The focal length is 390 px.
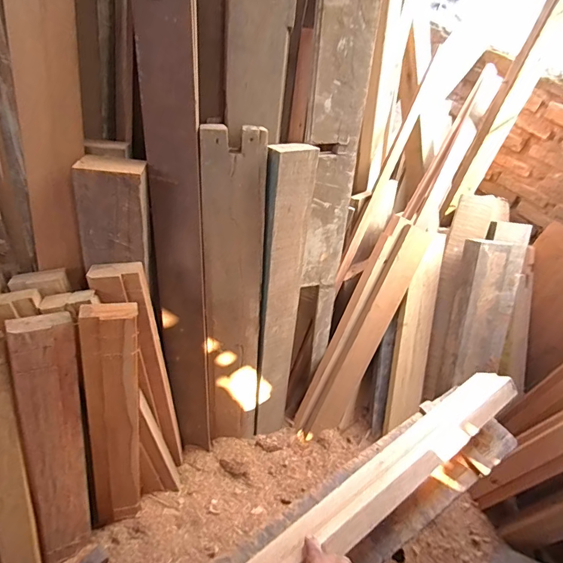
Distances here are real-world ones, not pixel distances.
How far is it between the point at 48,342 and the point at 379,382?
1.034 meters

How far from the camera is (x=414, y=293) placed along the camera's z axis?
130.3cm

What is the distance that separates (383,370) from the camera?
4.447 feet

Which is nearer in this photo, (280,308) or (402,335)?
(280,308)

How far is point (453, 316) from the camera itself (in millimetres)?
1316

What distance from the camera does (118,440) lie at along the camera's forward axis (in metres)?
0.877

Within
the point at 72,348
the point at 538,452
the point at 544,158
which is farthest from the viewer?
the point at 544,158

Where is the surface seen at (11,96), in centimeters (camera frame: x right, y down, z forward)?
(-48.0, -32.9, 69.8)

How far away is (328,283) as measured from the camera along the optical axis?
3.736 ft

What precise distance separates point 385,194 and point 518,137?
0.561 meters

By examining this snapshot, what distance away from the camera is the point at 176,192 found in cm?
83.4

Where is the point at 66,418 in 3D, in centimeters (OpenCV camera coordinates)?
(-43.4, 27.7, 79.2)

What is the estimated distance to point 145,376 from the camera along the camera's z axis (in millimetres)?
936

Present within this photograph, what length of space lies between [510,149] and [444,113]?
0.264 meters

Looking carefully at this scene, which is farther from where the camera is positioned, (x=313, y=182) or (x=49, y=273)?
(x=313, y=182)

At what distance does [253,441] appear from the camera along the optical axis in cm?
124.5

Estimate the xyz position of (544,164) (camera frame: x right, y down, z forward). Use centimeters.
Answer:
(89.9, -39.9, 134.3)

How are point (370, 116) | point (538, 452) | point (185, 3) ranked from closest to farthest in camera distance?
point (185, 3), point (370, 116), point (538, 452)

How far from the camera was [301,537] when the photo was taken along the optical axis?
71.2cm

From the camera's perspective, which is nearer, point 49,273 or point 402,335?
point 49,273

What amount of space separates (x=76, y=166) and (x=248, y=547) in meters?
0.803

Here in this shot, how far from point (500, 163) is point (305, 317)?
940mm

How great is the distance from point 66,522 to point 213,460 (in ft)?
1.309
